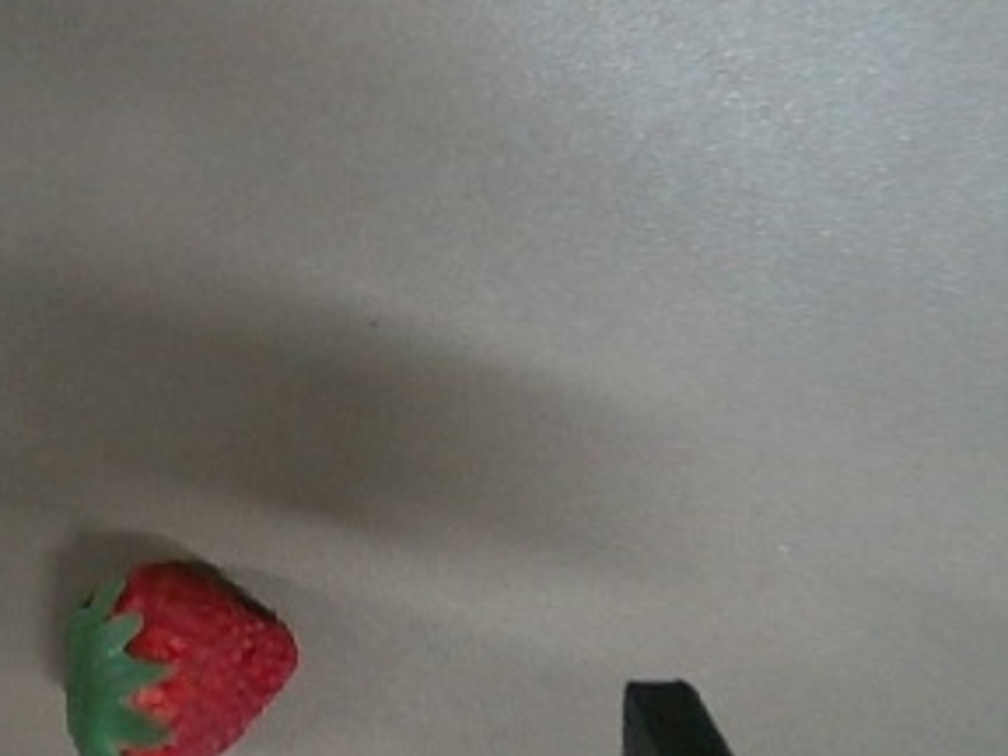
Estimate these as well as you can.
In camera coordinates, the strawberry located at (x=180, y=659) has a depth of 8 inches.
